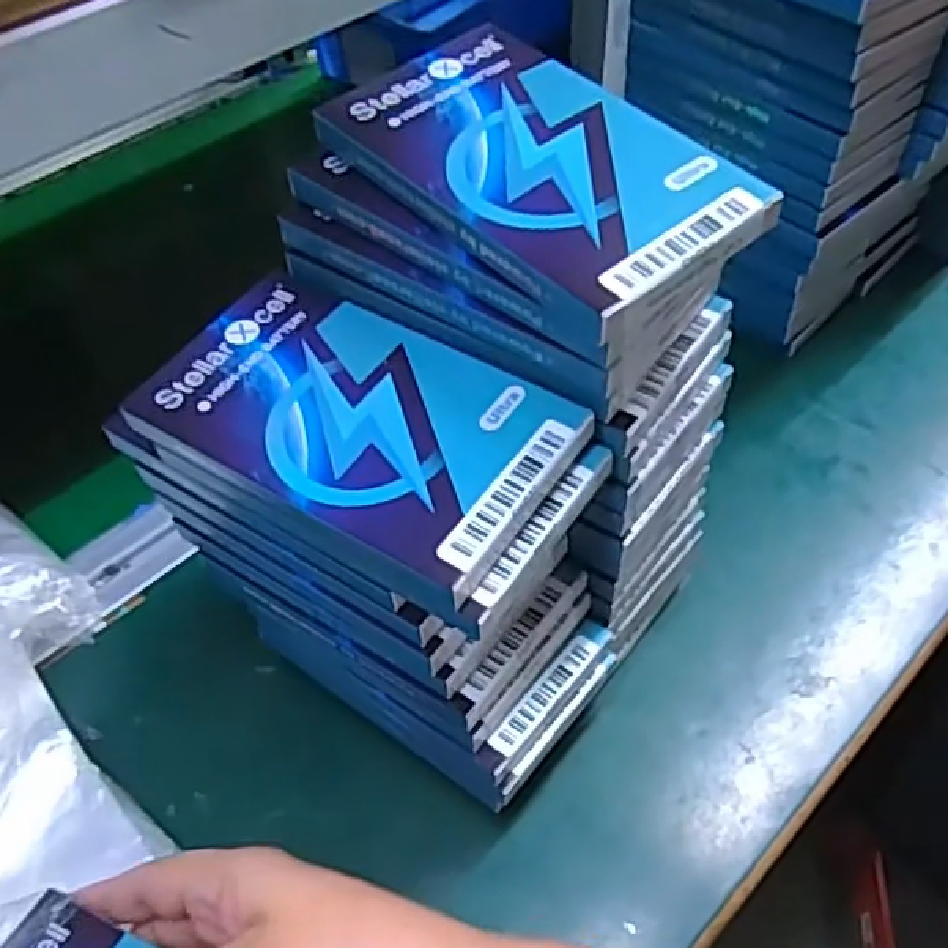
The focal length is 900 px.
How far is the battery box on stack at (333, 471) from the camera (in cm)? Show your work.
Edge pixels: (194, 339), (525, 522)
Real span ~ 12.1 cm
Span in pixels = sqrt((525 - 194)**2 + (522 - 339)**2) = 378 px
Distance = focal length * real span / span in pixels = 900 * 12.1 / 378 = 28.8 cm
